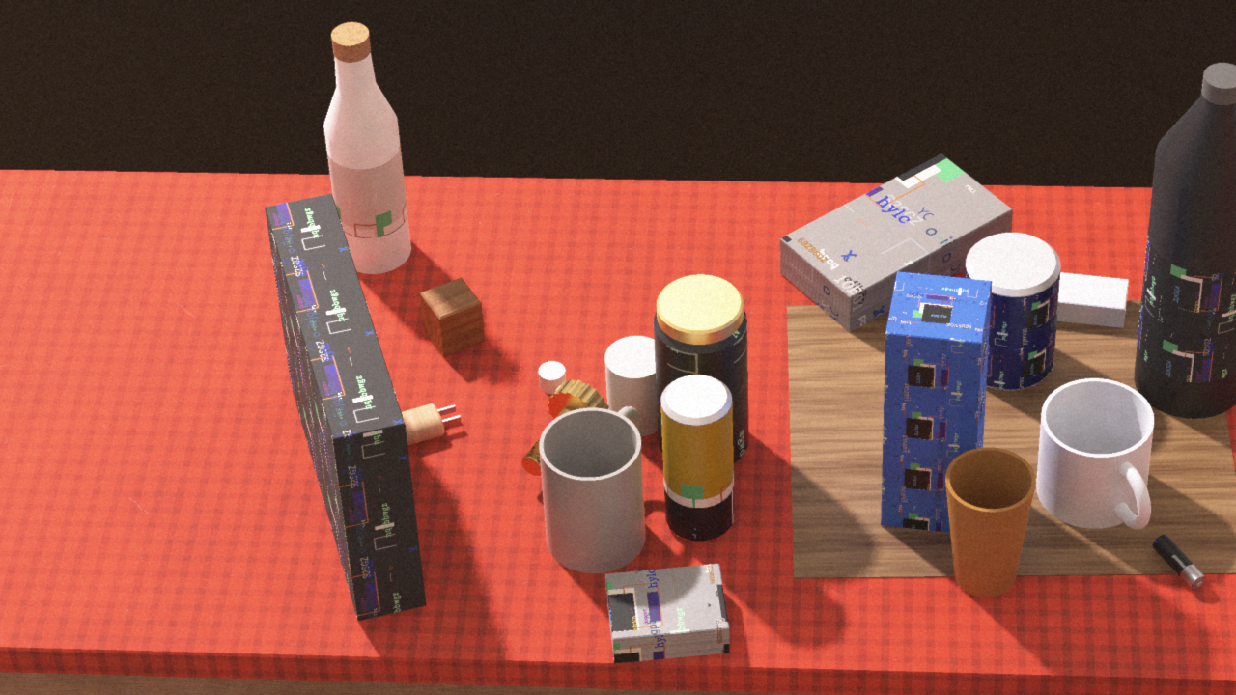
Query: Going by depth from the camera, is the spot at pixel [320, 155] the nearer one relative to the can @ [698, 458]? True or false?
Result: false
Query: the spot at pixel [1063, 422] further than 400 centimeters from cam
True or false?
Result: false
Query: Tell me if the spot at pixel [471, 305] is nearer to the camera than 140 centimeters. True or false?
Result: false
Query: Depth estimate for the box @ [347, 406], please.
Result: 237 centimeters
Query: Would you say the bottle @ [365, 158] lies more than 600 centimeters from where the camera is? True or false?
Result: false
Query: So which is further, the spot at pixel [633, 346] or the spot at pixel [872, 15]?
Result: the spot at pixel [872, 15]
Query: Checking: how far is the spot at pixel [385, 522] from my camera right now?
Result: 241 centimeters
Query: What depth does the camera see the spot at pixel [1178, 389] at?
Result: 258 centimeters
